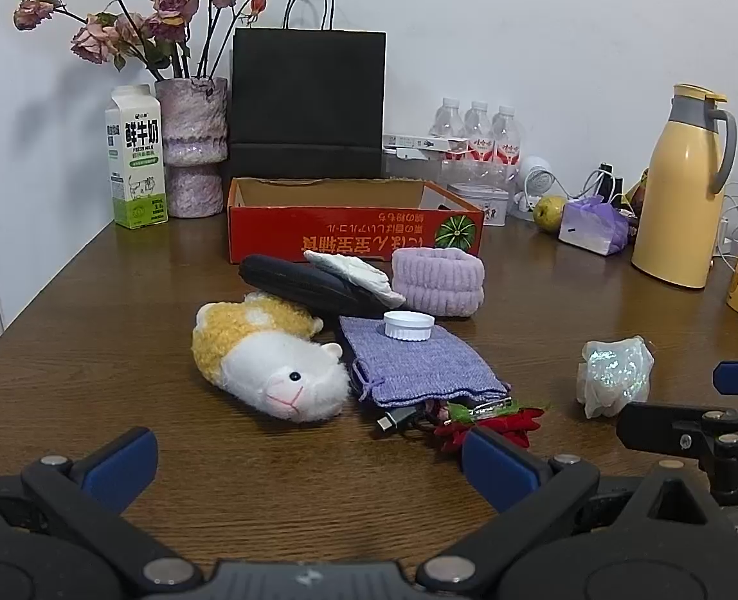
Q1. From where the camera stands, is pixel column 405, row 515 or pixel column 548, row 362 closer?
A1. pixel column 405, row 515

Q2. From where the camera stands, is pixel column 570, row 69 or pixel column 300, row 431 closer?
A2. pixel column 300, row 431

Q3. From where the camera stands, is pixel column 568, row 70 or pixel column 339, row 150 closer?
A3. pixel column 339, row 150

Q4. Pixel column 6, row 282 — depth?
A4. 0.826m

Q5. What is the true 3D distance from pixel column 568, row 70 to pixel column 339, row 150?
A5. 0.564m

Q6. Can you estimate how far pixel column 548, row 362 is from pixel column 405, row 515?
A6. 0.225m

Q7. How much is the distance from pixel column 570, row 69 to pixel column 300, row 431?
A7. 0.971m

